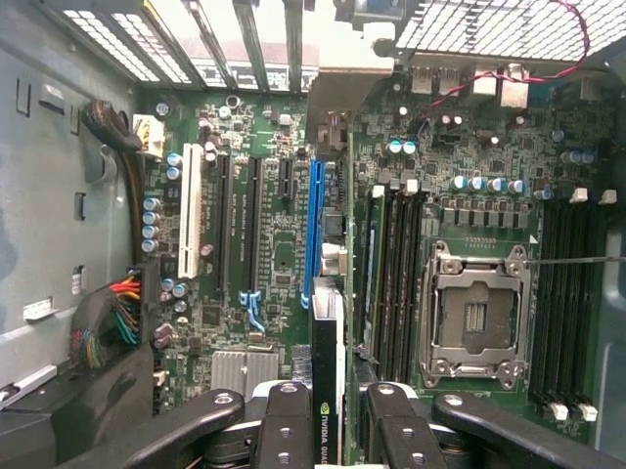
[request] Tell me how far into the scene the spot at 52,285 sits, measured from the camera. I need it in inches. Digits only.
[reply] 7.1
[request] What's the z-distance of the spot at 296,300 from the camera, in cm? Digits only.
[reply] 26.4
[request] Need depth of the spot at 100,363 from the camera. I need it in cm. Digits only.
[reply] 19.4
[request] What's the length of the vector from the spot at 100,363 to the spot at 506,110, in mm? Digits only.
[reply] 278
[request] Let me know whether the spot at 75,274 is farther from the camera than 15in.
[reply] Nope.
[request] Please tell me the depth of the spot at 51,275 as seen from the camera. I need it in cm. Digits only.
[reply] 17.9
